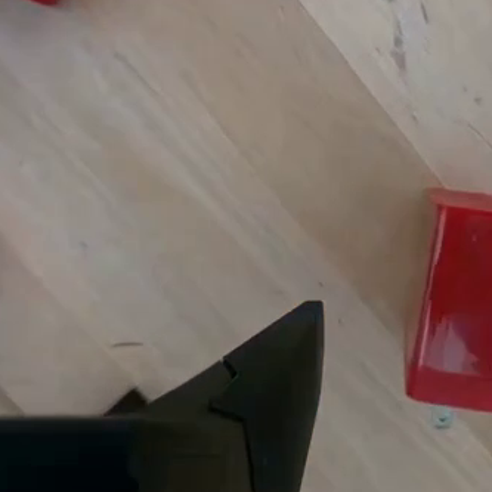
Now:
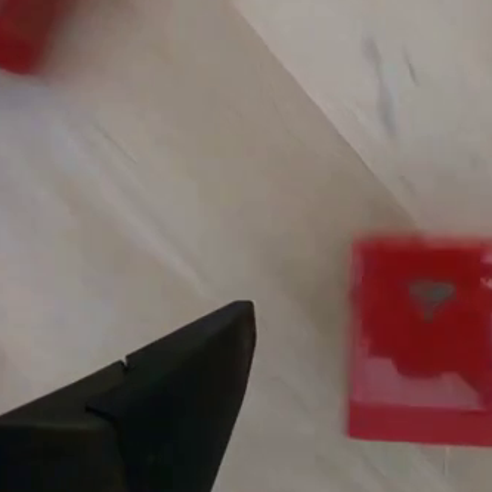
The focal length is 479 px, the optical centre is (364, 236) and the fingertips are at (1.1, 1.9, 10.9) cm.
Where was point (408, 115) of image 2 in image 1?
[420, 56]
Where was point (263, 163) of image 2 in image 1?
[284, 102]
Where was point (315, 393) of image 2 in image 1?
[346, 335]
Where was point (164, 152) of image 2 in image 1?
[189, 88]
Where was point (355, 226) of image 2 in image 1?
[370, 166]
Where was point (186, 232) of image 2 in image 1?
[215, 171]
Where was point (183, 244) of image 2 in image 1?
[212, 183]
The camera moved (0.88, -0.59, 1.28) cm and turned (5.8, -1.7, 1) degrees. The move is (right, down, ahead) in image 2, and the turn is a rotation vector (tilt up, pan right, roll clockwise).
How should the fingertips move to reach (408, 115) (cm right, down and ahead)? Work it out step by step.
Match in image 1: (420, 56)
Lens distortion: small
With the camera's turn undone = (420, 56) rotated by (-5.8, 1.7, -1) degrees = (430, 108)
Parallax in x = 430 - 408 = 22 px
Pixels from centre = 430 - 364 = 66 px
Depth = (focal length × move right - pixels from centre × move ahead) / parallax = (479 × 0.88 - 66 × 1.28) / 22 = (421.52 - 84.48) / 22 = 337.04 / 22 = 15.3 cm
Right of the camera = (x - centre x) × depth / focal length = (408 - 364) × 15.3 / 479 = 1.4 cm
Down from the camera = (y - centre y) × depth / focal length = (115 - 236) × 15.3 / 479 = -3.9 cm
From the fingertips = (right, down, depth) - fingertips = (1.4, -3.9, 15.3) - (1.1, 1.9, 10.9) = (0.3, -5.8, 4.4) cm
If I closed now, would that point be between the fingertips? no
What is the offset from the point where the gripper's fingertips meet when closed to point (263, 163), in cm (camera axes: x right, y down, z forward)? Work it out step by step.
Match in image 1: (284, 102)
Lens distortion: small
With the camera's turn undone = (284, 102) rotated by (-5.8, 1.7, -1) degrees = (298, 155)
Parallax in x = 298 - 263 = 35 px
Pixels from centre = 298 - 364 = -66 px
Depth = (focal length × move right - pixels from centre × move ahead) / parallax = (479 × 0.88 - (-66) × 1.28) / 35 = (421.52 - (-84.48)) / 35 = 506 / 35 = 14.5 cm
Right of the camera = (x - centre x) × depth / focal length = (263 - 364) × 14.5 / 479 = -3.1 cm
Down from the camera = (y - centre y) × depth / focal length = (163 - 236) × 14.5 / 479 = -2.2 cm
From the fingertips = (right, down, depth) - fingertips = (-3.1, -2.2, 14.5) - (1.1, 1.9, 10.9) = (-4.2, -4.1, 3.6) cm
If I closed now, would that point be between the fingertips? no
